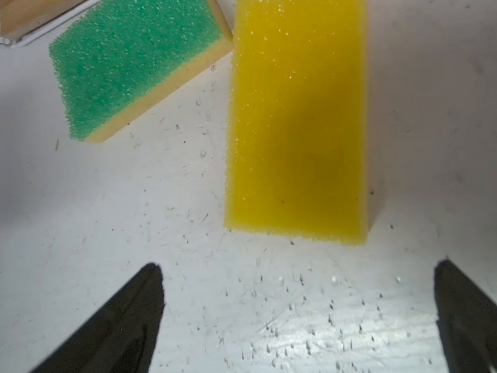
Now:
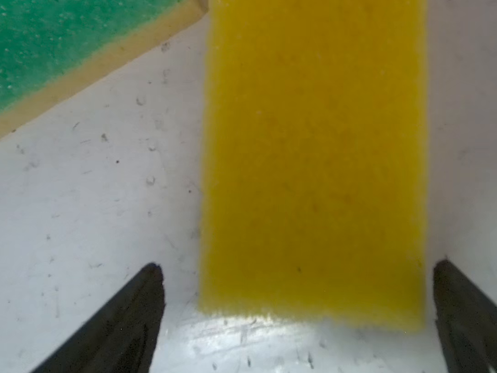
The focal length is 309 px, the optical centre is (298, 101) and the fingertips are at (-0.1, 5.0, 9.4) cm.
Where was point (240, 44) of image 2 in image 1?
[250, 61]
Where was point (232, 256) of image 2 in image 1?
[244, 193]
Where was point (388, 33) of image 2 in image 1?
[338, 49]
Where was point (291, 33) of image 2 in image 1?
[279, 53]
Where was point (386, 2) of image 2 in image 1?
[338, 29]
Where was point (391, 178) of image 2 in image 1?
[340, 142]
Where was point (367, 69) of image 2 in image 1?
[326, 72]
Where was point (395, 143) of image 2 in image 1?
[343, 119]
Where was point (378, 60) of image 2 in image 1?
[332, 67]
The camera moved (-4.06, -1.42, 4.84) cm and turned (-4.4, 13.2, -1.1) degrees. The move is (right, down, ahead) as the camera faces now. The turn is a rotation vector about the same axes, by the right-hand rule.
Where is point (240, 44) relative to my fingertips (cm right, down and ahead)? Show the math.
Match in image 1: (250, 61)
Lens distortion: small
With the camera's turn undone = (250, 61) rotated by (4.4, -13.2, 1.1) degrees = (173, 31)
Shift in x = 173 - 240 = -67 px
Pixels from centre = 173 - 298 = -125 px
Depth = (focal length * move right - pixels from centre * move ahead) / shift = (309 * (-4.06) - (-125) * 4.84) / (-67) = (-1254.54 - (-605)) / (-67) = -649.54 / (-67) = 9.7 cm
Right of the camera = (x - centre x) * depth / focal length = (240 - 298) * 9.7 / 309 = -1.8 cm
Down from the camera = (y - centre y) * depth / focal length = (44 - 101) * 9.7 / 309 = -1.8 cm
From the fingertips = (right, down, depth) - fingertips = (-1.8, -1.8, 9.7) - (-0.1, 5.0, 9.4) = (-1.7, -6.8, 0.3) cm
If I closed now, would that point be between the fingertips? no
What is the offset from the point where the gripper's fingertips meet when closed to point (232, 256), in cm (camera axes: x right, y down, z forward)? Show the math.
Match in image 1: (244, 193)
Lens distortion: small
With the camera's turn undone = (244, 193) rotated by (4.4, -13.2, 1.1) degrees = (166, 171)
Shift in y = 171 - 256 = -85 px
Pixels from centre = 171 - 101 = 70 px
Depth = (focal length * move down - pixels from centre * move ahead) / shift = (309 * (-1.42) - 70 * 4.84) / (-85) = (-438.78 - 338.8) / (-85) = -777.58 / (-85) = 9.1 cm
Right of the camera ~ -2.0 cm
Down from the camera ~ 4.3 cm
From the fingertips = (right, down, depth) - fingertips = (-2.0, 4.3, 9.1) - (-0.1, 5.0, 9.4) = (-1.9, -0.7, -0.3) cm
If I closed now, would that point be between the fingertips? yes
